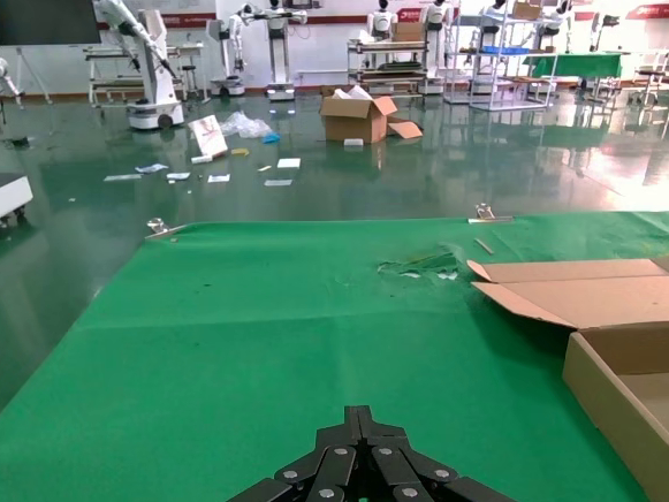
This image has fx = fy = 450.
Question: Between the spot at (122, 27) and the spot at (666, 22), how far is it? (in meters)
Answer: 5.834

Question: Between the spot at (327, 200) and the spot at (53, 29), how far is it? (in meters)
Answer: 3.058

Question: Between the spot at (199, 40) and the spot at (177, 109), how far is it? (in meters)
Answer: 1.137

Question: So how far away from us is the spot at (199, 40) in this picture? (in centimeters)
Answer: 520.9

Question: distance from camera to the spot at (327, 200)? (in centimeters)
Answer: 297.5

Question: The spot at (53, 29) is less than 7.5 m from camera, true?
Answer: yes

